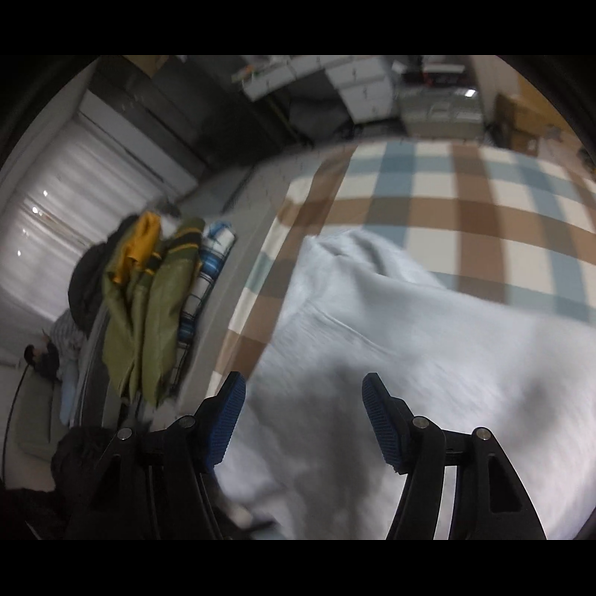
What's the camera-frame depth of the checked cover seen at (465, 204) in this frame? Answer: approximately 7.3 inches
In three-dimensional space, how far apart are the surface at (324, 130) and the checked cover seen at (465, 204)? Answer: approximately 55.7 inches
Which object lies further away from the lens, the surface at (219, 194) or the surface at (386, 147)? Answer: the surface at (219, 194)
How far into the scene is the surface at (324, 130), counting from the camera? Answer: approximately 44.9 inches
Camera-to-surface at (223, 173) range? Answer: approximately 70.7 inches
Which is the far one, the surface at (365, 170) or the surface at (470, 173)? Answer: the surface at (365, 170)
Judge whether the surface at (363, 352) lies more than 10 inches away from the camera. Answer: no
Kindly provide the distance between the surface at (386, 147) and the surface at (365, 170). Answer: approximately 2.7 inches
